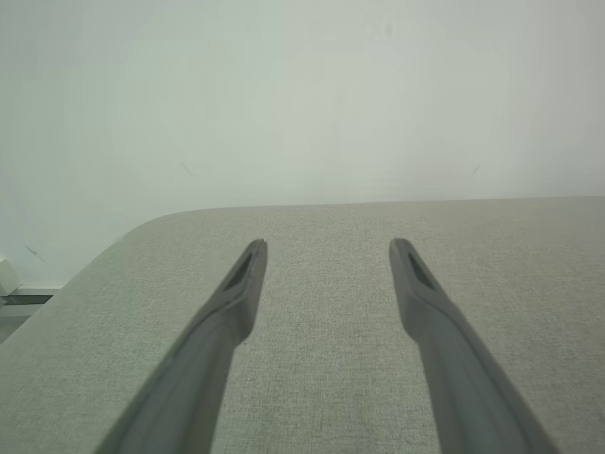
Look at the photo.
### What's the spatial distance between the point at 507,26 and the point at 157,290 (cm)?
My estimate is 66.1 centimetres.

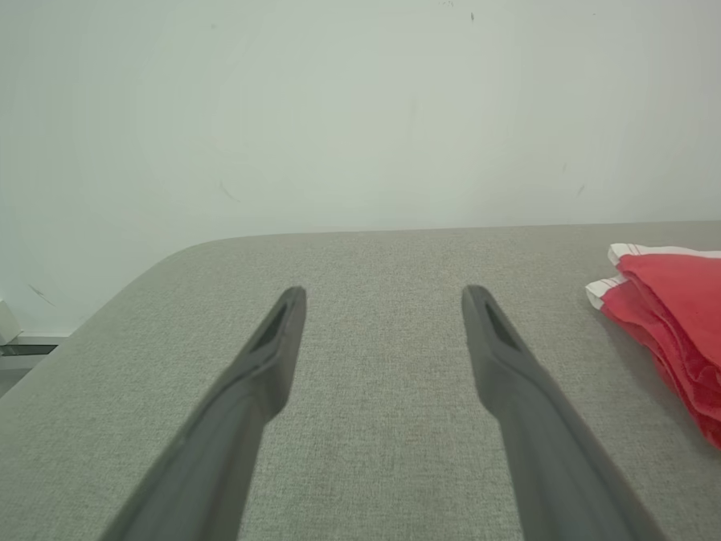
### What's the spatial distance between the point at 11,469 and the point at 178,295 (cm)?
My estimate is 20.2 centimetres.

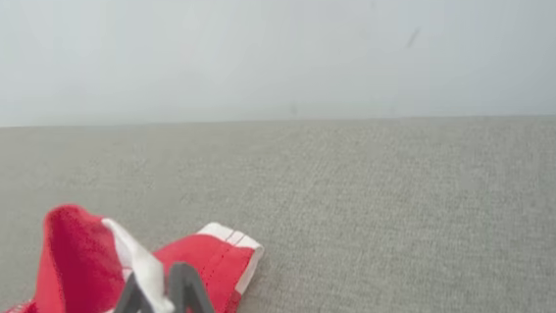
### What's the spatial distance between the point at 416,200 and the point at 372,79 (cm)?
My estimate is 26.3 centimetres.

